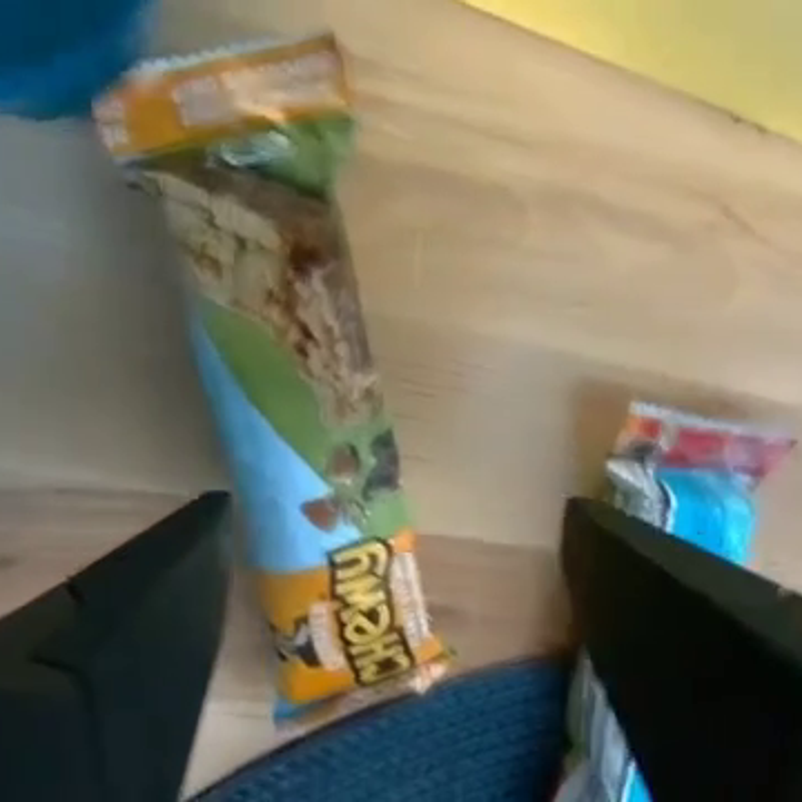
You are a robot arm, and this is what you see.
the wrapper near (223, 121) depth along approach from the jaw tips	3 centimetres
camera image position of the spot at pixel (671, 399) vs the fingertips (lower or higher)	higher
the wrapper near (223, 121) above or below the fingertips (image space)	above
